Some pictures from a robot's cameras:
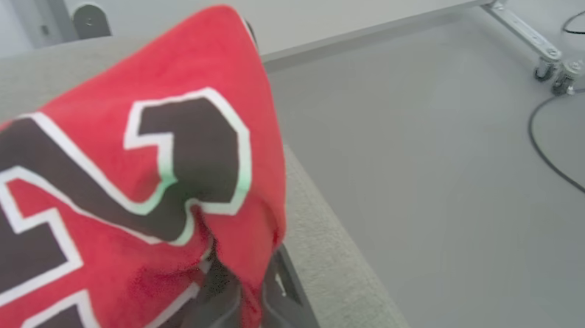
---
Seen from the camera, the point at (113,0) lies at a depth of 18.5 inches.
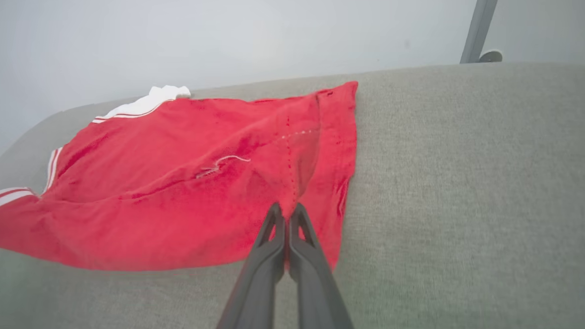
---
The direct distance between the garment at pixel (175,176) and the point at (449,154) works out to 10.2 inches.
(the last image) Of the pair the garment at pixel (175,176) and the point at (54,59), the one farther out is the point at (54,59).
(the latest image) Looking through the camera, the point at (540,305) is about 5.7 inches away.
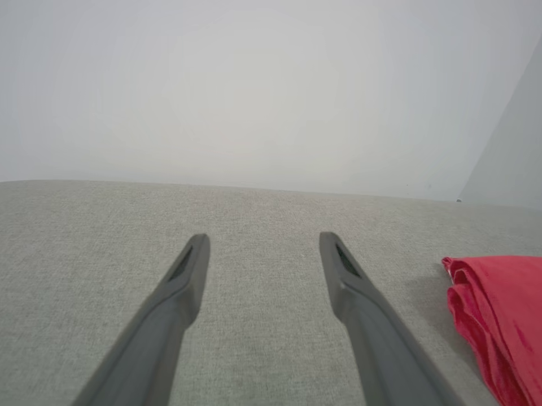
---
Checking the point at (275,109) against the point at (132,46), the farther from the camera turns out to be the point at (275,109).
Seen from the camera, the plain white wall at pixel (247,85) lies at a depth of 19.7 inches.
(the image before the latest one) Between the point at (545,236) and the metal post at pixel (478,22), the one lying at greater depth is the metal post at pixel (478,22).
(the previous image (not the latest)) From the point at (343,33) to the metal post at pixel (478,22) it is 9.2 inches.
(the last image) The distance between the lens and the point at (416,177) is 26.1 inches.
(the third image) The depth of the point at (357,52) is 19.4 inches.
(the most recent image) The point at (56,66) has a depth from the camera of 17.4 inches.
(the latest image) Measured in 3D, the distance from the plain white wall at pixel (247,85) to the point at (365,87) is 9.0 inches.
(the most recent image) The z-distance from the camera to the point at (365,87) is 21.0 inches.
